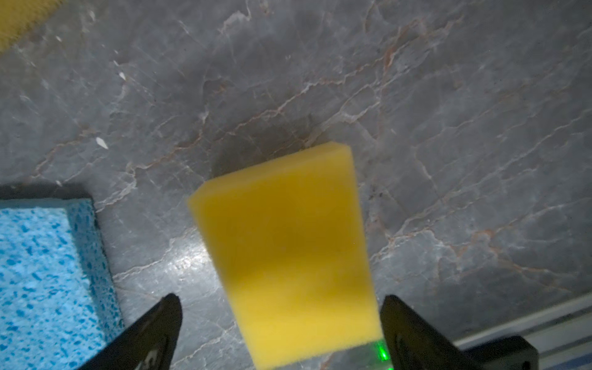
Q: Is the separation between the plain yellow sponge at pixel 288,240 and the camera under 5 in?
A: Yep.
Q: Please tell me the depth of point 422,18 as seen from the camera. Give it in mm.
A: 99 mm.
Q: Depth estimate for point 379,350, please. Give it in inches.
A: 6.1 in.
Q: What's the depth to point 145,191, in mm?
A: 113 mm.
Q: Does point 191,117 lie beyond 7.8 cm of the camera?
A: Yep.
